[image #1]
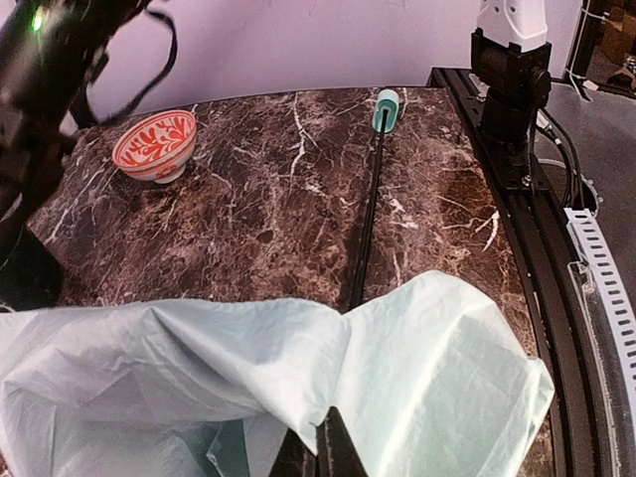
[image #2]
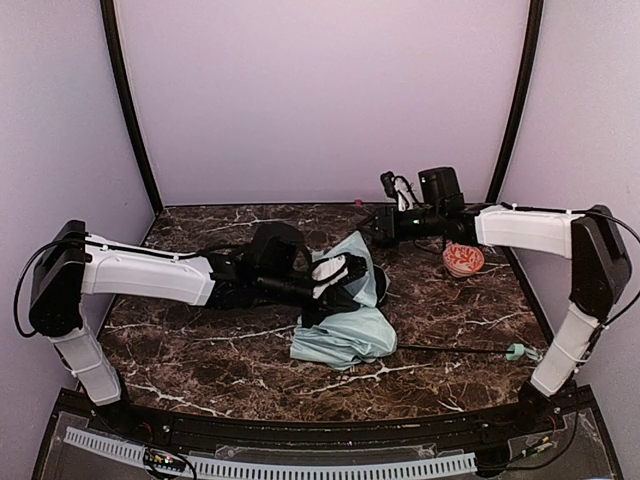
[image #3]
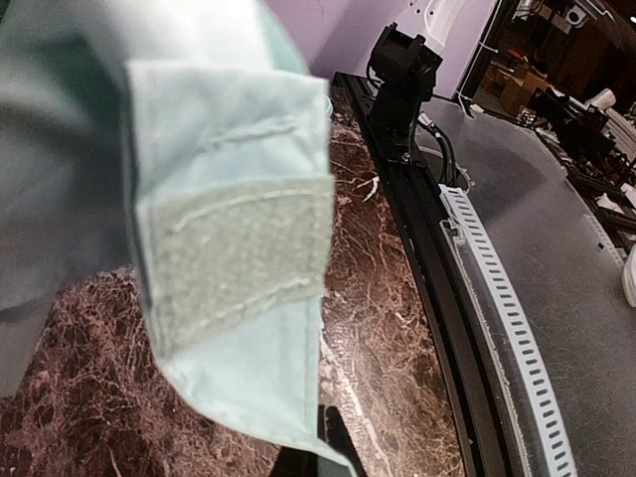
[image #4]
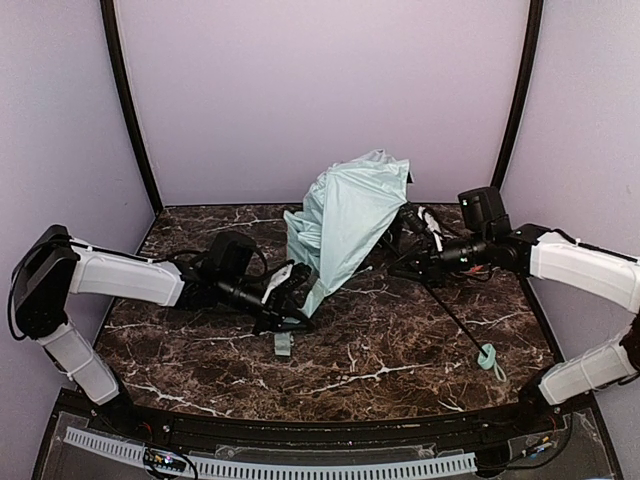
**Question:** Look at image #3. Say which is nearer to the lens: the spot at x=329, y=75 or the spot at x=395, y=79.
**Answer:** That would be the spot at x=395, y=79.

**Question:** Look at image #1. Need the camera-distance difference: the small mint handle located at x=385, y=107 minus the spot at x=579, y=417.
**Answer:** Something like 8.1 in.

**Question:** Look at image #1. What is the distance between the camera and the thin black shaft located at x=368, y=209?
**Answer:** The thin black shaft located at x=368, y=209 sits about 13.3 in away.

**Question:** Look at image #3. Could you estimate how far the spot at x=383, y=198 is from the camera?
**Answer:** That's 14.9 in.

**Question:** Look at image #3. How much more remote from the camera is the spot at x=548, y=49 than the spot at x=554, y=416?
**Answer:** 108.1 in more distance.

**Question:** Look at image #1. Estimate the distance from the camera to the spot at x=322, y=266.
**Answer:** Somewhere near 12.0 in.

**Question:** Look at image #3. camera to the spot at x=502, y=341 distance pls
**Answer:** I'd estimate 10.8 in.

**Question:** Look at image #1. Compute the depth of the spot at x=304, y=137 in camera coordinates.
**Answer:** The depth is 16.7 in.

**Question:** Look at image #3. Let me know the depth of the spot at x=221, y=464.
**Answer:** It's roughly 6.8 in from the lens.

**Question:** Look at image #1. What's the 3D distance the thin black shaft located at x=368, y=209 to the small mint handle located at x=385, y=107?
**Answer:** It comes to 5.7 in.

